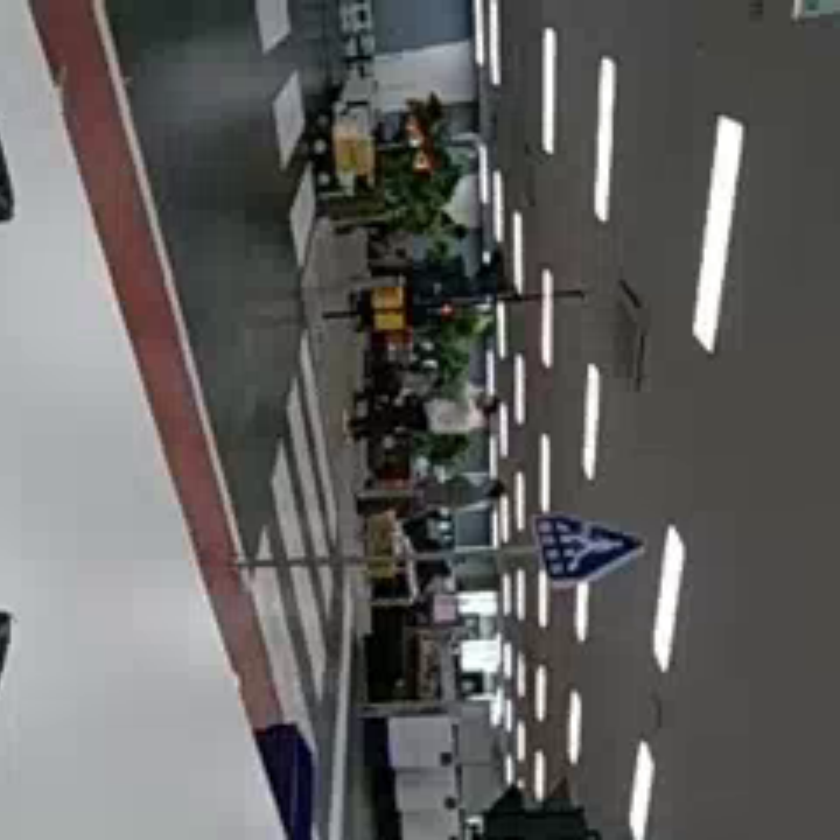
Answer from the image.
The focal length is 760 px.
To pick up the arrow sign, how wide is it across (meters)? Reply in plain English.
The physical width of the arrow sign comes out to 0.41 m.
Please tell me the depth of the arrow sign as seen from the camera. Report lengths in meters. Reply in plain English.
The arrow sign has a depth from the camera of 3.59 m.
